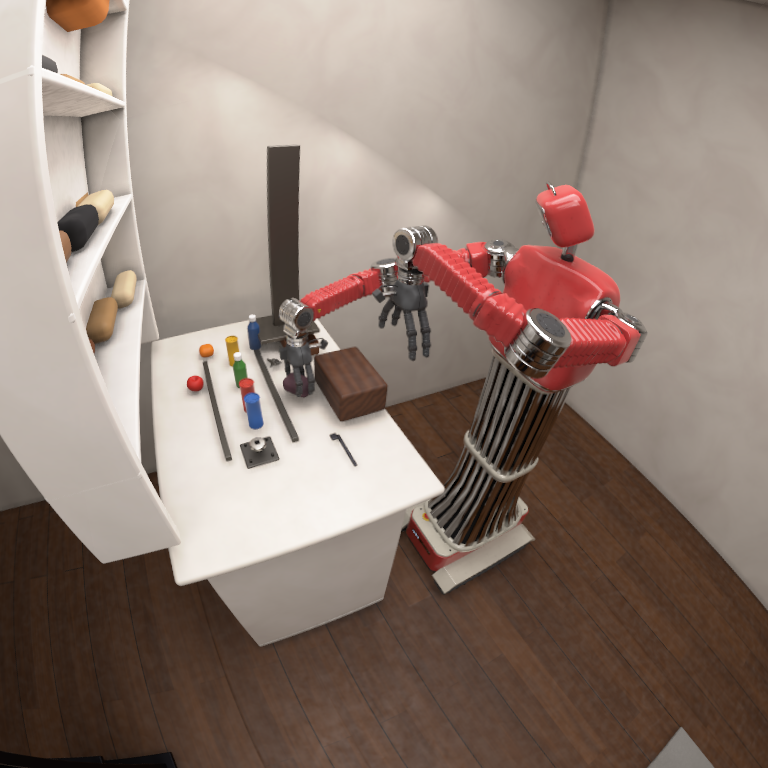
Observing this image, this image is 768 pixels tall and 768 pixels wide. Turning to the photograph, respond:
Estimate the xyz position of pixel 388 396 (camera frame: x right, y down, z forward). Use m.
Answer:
(0.029, 0.079, 2.480)

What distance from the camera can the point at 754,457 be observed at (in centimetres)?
144.6

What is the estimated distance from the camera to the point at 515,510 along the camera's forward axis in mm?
1568

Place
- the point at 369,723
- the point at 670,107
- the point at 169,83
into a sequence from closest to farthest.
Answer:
1. the point at 169,83
2. the point at 369,723
3. the point at 670,107

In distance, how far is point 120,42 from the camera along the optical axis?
615 mm

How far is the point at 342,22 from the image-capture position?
3.431ft

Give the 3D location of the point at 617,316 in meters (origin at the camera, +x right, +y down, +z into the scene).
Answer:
(0.556, -0.161, 0.806)

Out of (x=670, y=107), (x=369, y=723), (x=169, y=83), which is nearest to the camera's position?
(x=169, y=83)

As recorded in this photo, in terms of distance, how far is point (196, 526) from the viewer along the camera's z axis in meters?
0.791

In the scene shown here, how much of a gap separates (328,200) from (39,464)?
1459mm

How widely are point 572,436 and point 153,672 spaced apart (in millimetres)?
2747

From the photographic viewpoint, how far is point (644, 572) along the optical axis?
1.628 m

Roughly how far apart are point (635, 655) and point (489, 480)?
1253mm

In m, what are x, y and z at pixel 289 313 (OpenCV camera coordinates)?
(-0.245, -0.182, 0.979)

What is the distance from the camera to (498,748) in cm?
100.0

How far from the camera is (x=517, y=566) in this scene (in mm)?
1691

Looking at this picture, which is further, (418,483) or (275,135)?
(275,135)

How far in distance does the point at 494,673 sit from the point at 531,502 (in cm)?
98.5

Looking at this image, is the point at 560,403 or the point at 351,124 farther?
the point at 351,124

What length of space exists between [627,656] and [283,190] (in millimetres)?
2394

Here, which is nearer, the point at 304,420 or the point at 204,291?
the point at 304,420

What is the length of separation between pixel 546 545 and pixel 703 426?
1.190 m

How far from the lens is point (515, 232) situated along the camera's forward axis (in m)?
2.147
